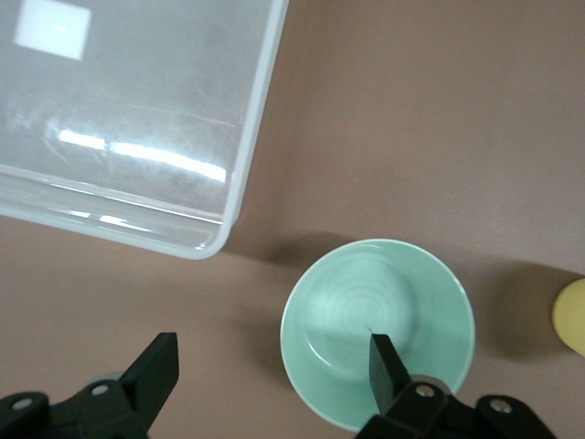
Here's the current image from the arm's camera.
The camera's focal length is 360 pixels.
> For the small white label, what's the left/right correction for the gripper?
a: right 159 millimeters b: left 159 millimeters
b: left 159 millimeters
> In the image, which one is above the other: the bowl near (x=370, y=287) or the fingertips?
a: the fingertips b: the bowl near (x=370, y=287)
b: the bowl near (x=370, y=287)
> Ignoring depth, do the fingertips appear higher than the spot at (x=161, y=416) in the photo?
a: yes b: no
a: yes
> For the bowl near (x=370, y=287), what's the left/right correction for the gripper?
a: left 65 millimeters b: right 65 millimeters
b: right 65 millimeters
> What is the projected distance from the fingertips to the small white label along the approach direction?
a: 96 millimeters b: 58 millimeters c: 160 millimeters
a: 96 millimeters
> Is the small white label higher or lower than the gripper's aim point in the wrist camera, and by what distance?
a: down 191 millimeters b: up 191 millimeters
b: up 191 millimeters
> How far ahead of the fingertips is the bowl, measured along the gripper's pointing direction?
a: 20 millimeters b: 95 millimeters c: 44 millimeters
b: 95 millimeters
